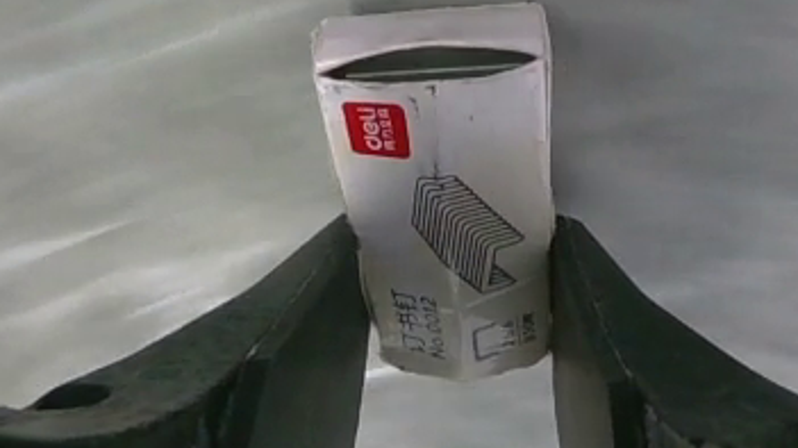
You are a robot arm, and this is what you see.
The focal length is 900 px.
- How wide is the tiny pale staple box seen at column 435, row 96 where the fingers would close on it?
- about 2.9 cm
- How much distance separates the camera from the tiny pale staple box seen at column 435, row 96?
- about 11.2 cm
